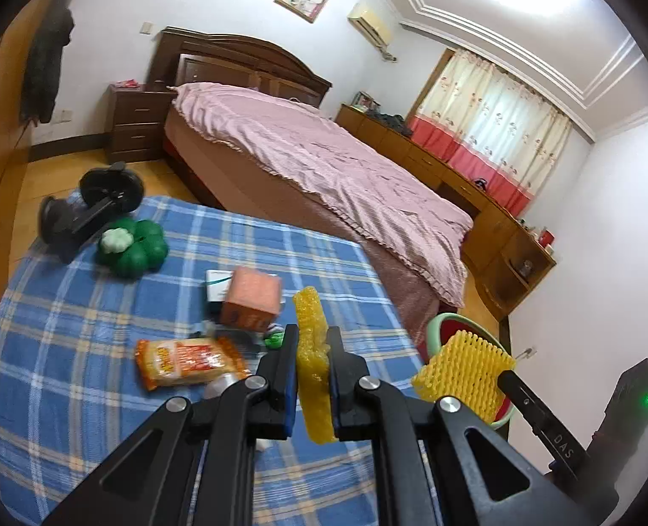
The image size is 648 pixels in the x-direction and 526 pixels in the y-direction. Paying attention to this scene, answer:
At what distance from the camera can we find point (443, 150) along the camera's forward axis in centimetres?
279.3

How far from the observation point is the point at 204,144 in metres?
1.149

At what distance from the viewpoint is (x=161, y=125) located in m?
1.318

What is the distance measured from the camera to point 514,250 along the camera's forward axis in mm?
2113

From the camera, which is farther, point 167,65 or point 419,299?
point 167,65

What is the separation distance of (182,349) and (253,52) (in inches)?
97.01

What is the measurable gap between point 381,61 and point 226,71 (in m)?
2.565

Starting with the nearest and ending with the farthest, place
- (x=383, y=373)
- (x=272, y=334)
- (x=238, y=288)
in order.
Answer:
1. (x=238, y=288)
2. (x=272, y=334)
3. (x=383, y=373)

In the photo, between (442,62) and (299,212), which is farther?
(442,62)

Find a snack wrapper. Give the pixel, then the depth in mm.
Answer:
[184,363], 188 mm

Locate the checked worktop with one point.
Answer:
[87, 367]

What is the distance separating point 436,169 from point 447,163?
308 mm

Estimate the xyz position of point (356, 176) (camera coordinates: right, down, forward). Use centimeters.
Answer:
(16.4, -42.9, 124.1)

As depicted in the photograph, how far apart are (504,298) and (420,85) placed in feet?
9.580

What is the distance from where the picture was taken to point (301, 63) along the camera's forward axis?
210.7 cm

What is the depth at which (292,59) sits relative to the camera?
1.990 metres

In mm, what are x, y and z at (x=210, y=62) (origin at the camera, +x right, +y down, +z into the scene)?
(-869, -1569, 1436)

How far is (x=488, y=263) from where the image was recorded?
2418 mm

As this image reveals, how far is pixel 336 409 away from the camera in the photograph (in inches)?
2.78
